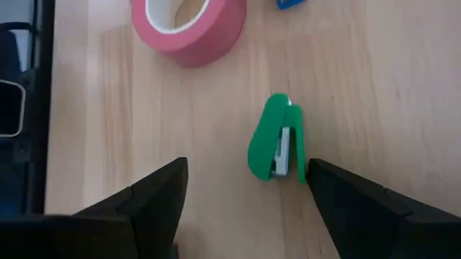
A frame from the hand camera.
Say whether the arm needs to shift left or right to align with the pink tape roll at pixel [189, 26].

Confirmed: left.

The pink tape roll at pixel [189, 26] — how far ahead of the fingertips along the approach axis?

About 19mm, forward only.

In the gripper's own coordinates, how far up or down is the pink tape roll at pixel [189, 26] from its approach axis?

It's 62mm up in the gripper's frame.

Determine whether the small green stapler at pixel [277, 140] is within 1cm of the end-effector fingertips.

No.

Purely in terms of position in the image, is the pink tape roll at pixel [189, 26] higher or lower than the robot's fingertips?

In the image, the pink tape roll at pixel [189, 26] appears higher than the robot's fingertips.

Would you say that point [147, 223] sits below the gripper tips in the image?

Yes.

